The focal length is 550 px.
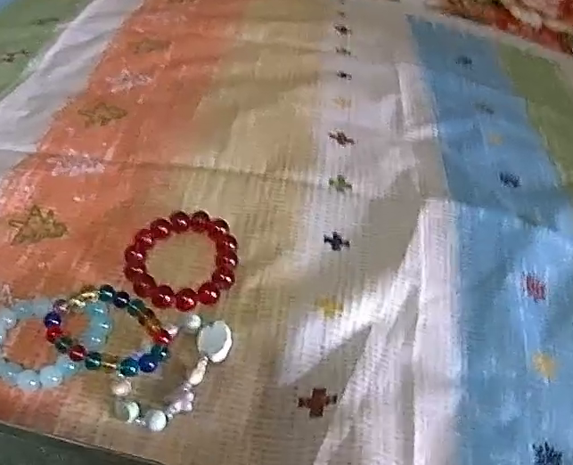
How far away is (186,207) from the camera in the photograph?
358 mm

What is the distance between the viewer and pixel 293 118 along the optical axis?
0.445 metres

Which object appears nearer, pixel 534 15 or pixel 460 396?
pixel 460 396

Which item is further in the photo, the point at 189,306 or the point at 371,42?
the point at 371,42

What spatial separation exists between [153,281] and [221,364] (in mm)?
67

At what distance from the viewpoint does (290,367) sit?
0.912ft

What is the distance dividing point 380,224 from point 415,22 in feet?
1.363

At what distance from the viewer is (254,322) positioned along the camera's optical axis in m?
0.295

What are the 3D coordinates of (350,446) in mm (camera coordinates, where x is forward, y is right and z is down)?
(244, 33, 98)

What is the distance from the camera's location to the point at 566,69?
2.189 feet

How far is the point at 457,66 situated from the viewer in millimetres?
581

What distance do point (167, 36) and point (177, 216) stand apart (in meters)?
0.288

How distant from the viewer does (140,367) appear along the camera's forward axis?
26.0 centimetres

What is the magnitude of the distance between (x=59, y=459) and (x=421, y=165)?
0.342 m

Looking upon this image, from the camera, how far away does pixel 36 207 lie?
1.132 feet

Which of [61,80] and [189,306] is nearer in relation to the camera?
[189,306]

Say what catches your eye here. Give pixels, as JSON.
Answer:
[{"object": "red bead bracelet", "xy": [183, 262]}]

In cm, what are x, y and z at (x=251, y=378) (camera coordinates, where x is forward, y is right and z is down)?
(27.1, -1.7, 7.3)
